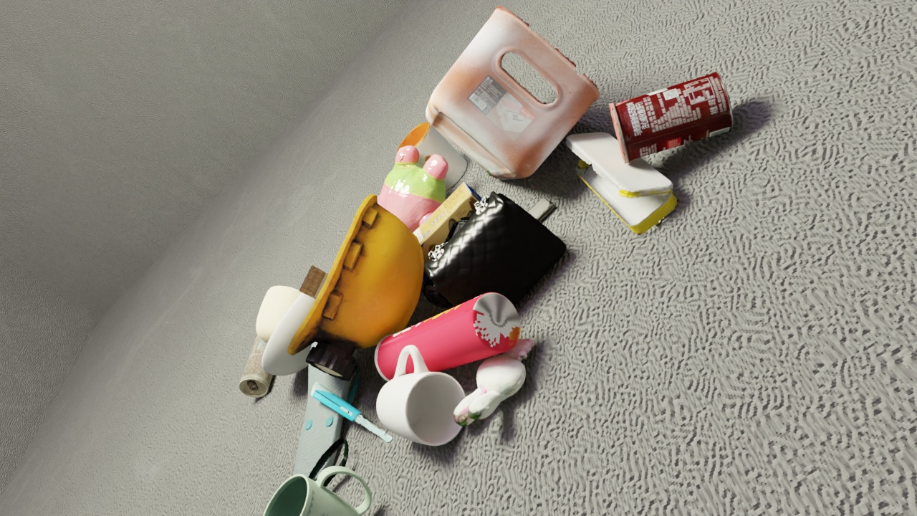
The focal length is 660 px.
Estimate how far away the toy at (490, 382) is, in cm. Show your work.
Edge pixels: (453, 414), (535, 343)
Real span ≈ 11.9 cm
Span in pixels = sqrt((535 - 453)^2 + (414 - 343)^2) = 108 px
Distance from the camera = focal length * real span / span in pixels = 660 * 11.9 / 108 = 72.7 cm
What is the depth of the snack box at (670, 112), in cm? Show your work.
Edge pixels: (615, 134), (729, 99)
Real span ≈ 13.5 cm
Span in pixels = sqrt((729 - 615)^2 + (134 - 99)^2) = 119 px
Distance from the camera = focal length * real span / span in pixels = 660 * 13.5 / 119 = 74.9 cm
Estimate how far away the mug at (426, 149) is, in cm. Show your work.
Edge pixels: (409, 132), (461, 178)
Real span ≈ 12.7 cm
Span in pixels = sqrt((461 - 409)^2 + (178 - 132)^2) = 69 px
Distance from the camera = focal length * real span / span in pixels = 660 * 12.7 / 69 = 121.5 cm
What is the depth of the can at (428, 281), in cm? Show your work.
Edge pixels: (461, 218), (446, 309)
Real span ≈ 13.4 cm
Span in pixels = sqrt((461 - 446)^2 + (309 - 218)^2) = 92 px
Distance from the camera = focal length * real span / span in pixels = 660 * 13.4 / 92 = 96.1 cm
